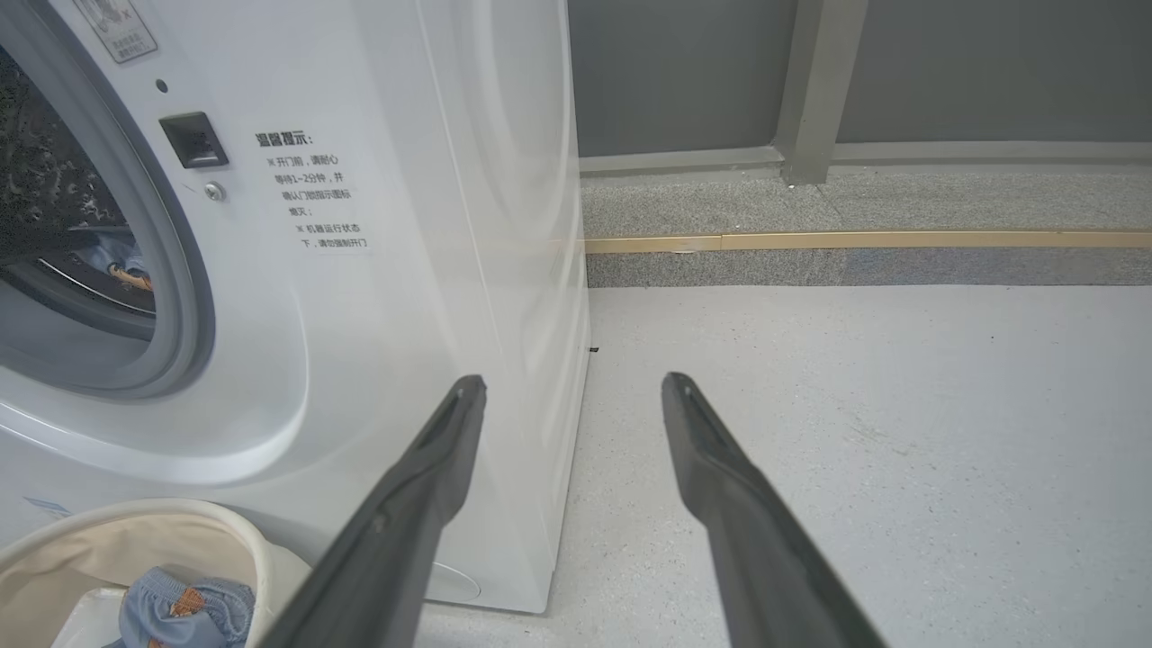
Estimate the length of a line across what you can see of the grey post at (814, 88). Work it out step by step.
Real size ≈ 12.5 cm
Edge pixels: (785, 84), (846, 94)
Size in the image = sqrt((846 - 785)^2 + (94 - 84)^2) = 62 px
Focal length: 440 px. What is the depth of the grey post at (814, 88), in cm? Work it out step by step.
Distance = focal length * real size / size in the image = 440 * 12.5 / 62 = 88.7 cm
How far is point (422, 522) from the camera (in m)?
0.073
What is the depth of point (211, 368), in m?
0.284
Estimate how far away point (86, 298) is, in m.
0.346
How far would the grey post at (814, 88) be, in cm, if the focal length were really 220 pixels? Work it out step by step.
Distance = focal length * real size / size in the image = 220 * 12.5 / 62 = 44.4 cm
